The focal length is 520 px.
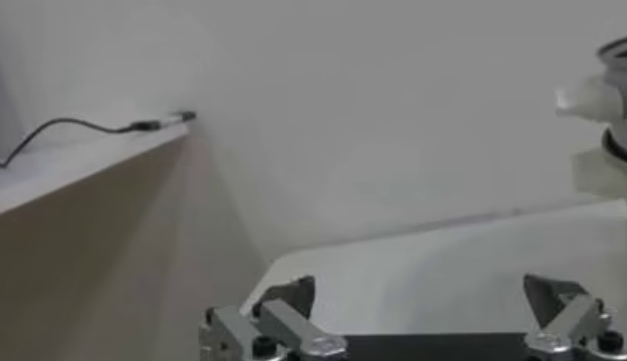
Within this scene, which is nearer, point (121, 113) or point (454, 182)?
point (454, 182)

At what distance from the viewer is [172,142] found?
0.78 meters

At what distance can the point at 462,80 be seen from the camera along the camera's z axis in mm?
640

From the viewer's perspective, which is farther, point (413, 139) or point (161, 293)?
point (161, 293)

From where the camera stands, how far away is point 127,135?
0.67 m

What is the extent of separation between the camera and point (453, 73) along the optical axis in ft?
2.10

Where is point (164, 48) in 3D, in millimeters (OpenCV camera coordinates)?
(-199, -180, 741)

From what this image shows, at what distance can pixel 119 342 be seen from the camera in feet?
2.96

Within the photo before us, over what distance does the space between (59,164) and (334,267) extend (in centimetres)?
32.0

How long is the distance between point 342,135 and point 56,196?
456 millimetres

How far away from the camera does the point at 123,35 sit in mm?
752

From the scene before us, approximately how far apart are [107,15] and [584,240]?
0.68m

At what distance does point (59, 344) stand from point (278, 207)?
0.47 metres

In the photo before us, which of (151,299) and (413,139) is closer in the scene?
(413,139)

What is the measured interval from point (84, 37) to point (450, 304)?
0.61m

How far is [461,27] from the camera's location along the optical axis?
2.045 feet

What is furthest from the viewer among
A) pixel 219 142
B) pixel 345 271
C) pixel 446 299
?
pixel 219 142

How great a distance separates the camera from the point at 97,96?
0.79 metres

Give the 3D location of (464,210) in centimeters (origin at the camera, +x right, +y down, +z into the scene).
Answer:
(20.4, 4.1, 68.6)

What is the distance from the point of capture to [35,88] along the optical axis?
0.81 meters

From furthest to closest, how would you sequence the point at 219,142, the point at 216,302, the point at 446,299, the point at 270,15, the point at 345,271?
1. the point at 216,302
2. the point at 219,142
3. the point at 270,15
4. the point at 345,271
5. the point at 446,299

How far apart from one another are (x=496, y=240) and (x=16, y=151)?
62.1 cm

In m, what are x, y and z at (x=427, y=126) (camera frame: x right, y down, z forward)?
(0.151, -0.071, 0.669)
